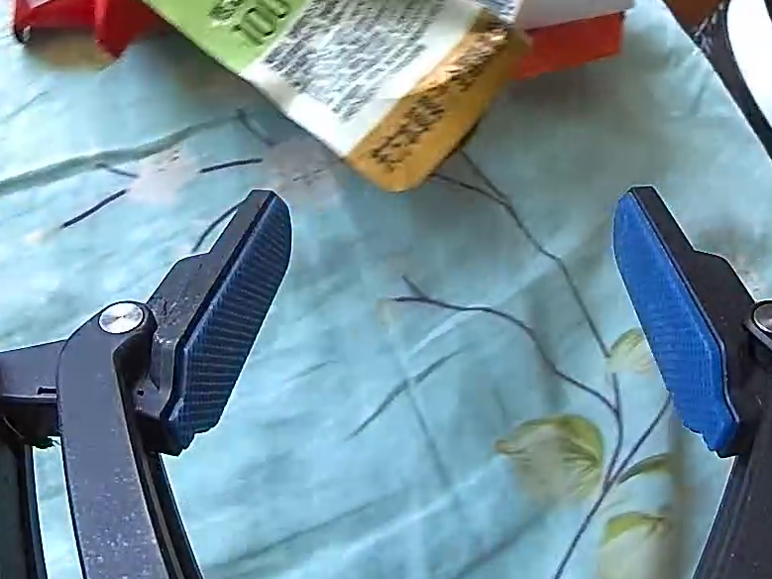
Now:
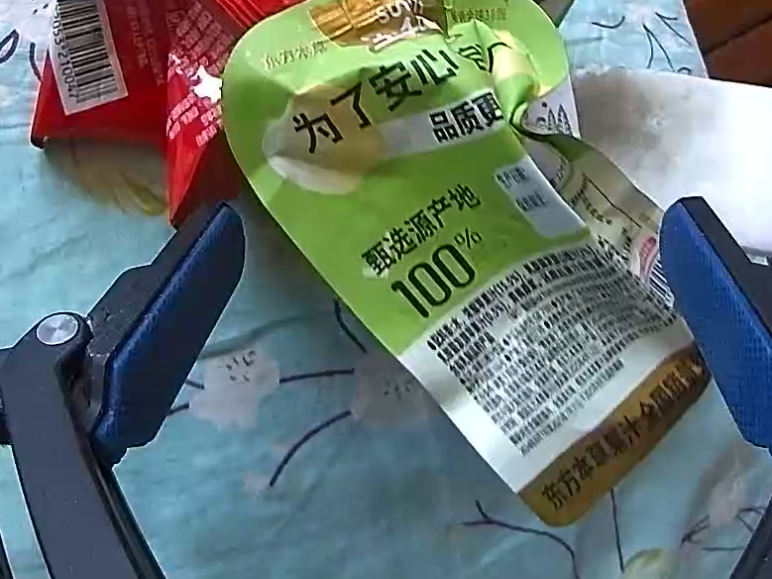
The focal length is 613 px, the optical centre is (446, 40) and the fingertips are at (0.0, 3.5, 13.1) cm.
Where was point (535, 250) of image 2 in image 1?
out of view
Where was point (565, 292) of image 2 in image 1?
[359, 0]
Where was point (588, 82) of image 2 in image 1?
out of view
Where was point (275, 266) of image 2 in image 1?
[191, 91]
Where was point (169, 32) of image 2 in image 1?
out of view
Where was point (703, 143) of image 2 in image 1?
out of view
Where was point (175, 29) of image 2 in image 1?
out of view
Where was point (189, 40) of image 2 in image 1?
out of view
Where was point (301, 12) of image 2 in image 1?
out of view
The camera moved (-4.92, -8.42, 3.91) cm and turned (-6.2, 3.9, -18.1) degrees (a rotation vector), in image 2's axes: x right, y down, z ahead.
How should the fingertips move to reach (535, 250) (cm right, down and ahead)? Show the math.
In image 1: out of view, so can't triangulate
Estimated depth ≈ 10.9 cm
Right of the camera ≈ 1.7 cm
Down from the camera ≈ 3.9 cm
From the fingertips = (right, down, depth) − fingertips = (1.7, 3.9, 10.9) − (0.0, 3.5, 13.1) = (1.7, 0.4, -2.2) cm
Would the fingertips close on that exact spot? yes
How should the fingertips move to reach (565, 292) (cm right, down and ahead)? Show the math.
In image 1: (359, 0)
Lens distortion: large, but it has little effect on this depth
With the camera's turn undone = (359, 0) rotated by (6.2, -3.9, 18.1) degrees = (343, -100)
Disparity in y = -100 − 292 = -392 px
Pixels from centre = -100 − 40 = -140 px
Depth = (focal length × move down − pixels from centre × move ahead) ÷ disparity = (613 × (-8.42) − (-140) × 3.91) ÷ (-392) = (-5161.46 − (-547.4)) ÷ (-392) = -4614.06 ÷ (-392) = 11.8 cm
Right of the camera ≈ 2.5 cm
Down from the camera ≈ 5.2 cm
From the fingertips = (right, down, depth) − fingertips = (2.5, 5.2, 11.8) − (0.0, 3.5, 13.1) = (2.5, 1.7, -1.3) cm
Would the fingertips close on that exact spot? maybe
